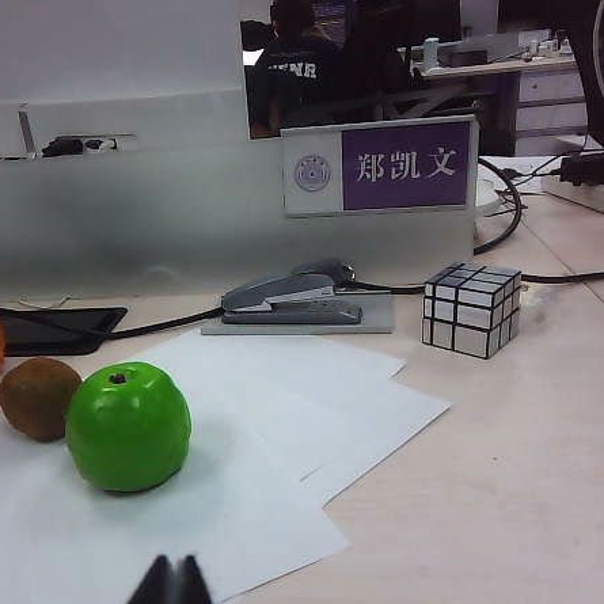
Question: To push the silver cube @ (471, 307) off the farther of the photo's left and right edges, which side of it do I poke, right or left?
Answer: right

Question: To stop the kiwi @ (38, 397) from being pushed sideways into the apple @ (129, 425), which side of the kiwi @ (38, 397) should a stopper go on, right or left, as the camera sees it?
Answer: right

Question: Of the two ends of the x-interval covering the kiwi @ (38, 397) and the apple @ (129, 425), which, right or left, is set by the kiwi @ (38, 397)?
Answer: left

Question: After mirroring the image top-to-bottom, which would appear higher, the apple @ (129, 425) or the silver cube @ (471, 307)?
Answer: the apple

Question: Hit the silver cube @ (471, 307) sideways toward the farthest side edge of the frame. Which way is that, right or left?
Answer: left

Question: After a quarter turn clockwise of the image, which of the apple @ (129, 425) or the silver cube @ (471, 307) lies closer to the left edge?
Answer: the apple

